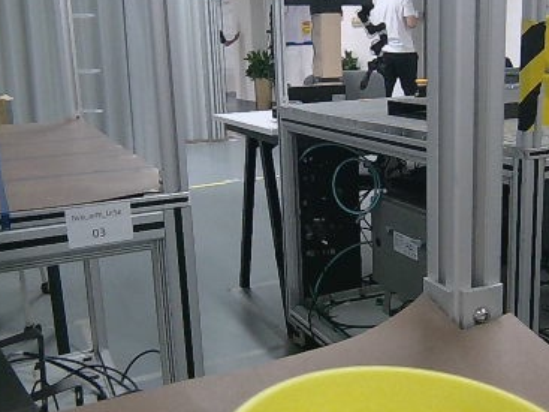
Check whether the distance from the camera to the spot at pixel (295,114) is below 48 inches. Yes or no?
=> No.
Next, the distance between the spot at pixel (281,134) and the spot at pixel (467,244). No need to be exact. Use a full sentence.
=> The spot at pixel (467,244) lies at a distance from the spot at pixel (281,134) of about 73 inches.
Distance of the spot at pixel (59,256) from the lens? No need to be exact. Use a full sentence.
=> The spot at pixel (59,256) appears at a camera distance of 36 inches.
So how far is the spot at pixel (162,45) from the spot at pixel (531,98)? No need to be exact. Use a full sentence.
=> The estimated distance from the spot at pixel (531,98) to the spot at pixel (162,45) is 25 inches.
